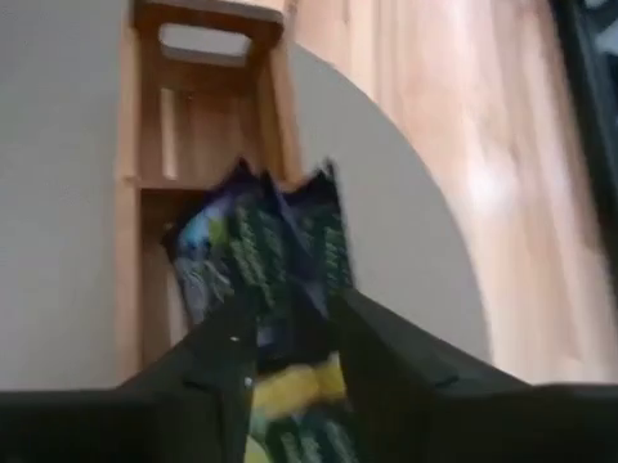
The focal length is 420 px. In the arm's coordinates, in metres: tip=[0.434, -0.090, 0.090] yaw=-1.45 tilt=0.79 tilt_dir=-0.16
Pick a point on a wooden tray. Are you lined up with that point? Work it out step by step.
Wooden tray: at (206, 111)
Where the gripper would land, going straight down: (267, 325)
Gap right in the picture ~ -0.018 m
Gap up in the picture ~ 0.123 m
Picture right, in the arm's axes = (cos(yaw), sin(yaw)) = (cos(-1.45), sin(-1.45)) = (0.121, -0.993)
Picture up, in the arm's axes = (-sin(yaw), cos(yaw)) = (0.993, 0.121)
Move = gap right * picture right + gap up * picture up = -0.018 * (0.121, -0.993) + 0.123 * (0.993, 0.121) = (0.120, 0.033) m
Target = tip + move = (0.434, -0.090) + (0.120, 0.033) = (0.554, -0.057) m
Distance to move = sqrt(0.120**2 + 0.033**2) = 0.124 m
Lined up (within 0.02 m)? 0.124 >= 0.02, so no
